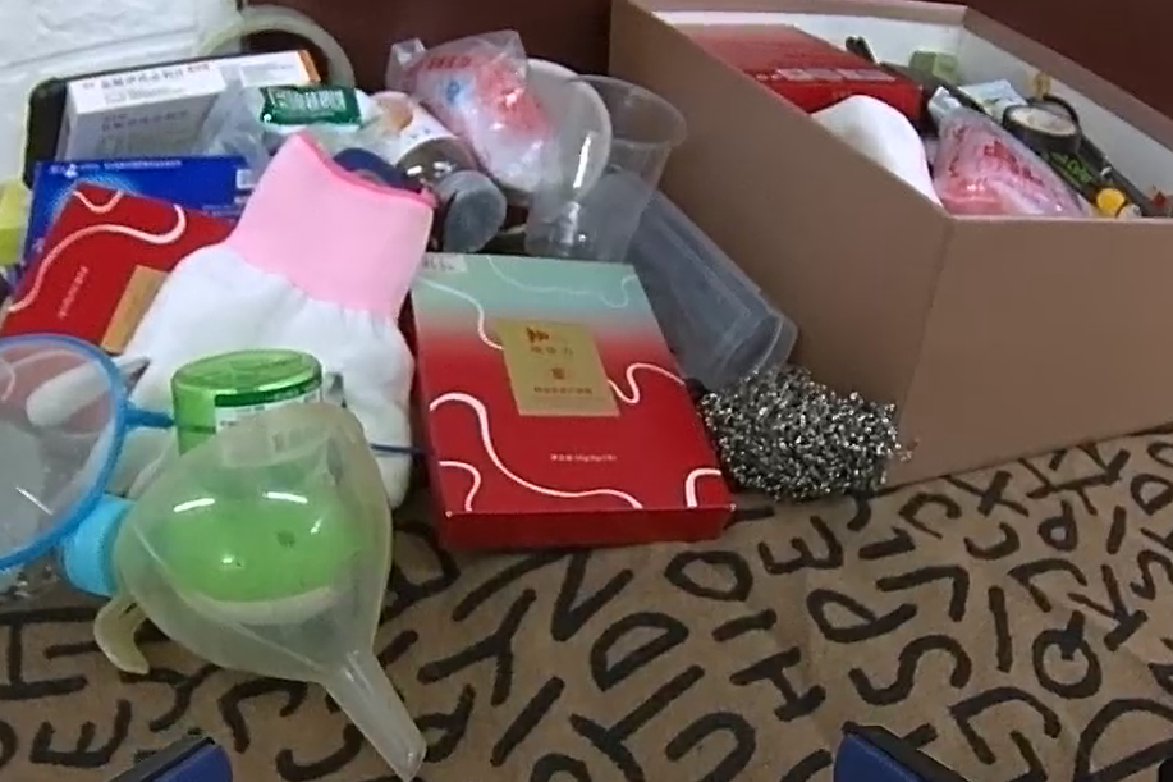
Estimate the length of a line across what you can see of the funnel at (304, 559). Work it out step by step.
Actual span ≈ 7.3 cm
Edges: (238, 668), (371, 451)
Span in the image = √((371 − 238)² + (668 − 451)²) = 255 px
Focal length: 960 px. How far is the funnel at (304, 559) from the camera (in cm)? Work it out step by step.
Distance = focal length × actual span ÷ span in the image = 960 × 7.3 ÷ 255 = 27.5 cm
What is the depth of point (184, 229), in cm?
34.0
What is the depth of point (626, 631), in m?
0.302
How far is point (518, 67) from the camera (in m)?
0.411
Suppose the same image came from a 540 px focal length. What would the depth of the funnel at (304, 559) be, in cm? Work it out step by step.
Distance = focal length × actual span ÷ span in the image = 540 × 7.3 ÷ 255 = 15.5 cm
